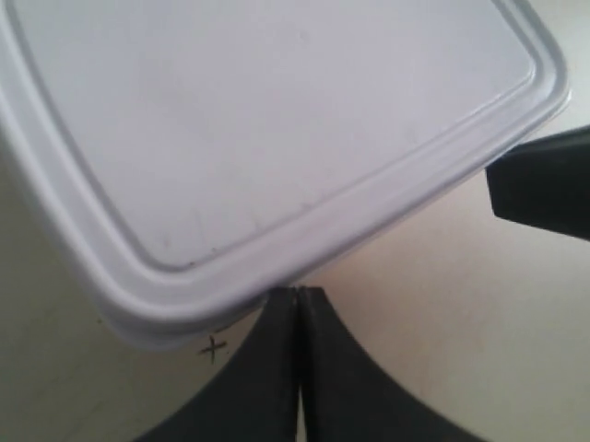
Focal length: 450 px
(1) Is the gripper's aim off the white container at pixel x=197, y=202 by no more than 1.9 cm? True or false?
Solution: false
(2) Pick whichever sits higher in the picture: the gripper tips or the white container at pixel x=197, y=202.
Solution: In the picture, the white container at pixel x=197, y=202 appears higher than the gripper tips.
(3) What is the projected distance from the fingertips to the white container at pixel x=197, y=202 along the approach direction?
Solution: Along the tool axis, the white container at pixel x=197, y=202 sits beyond the tool tip by 24 mm.
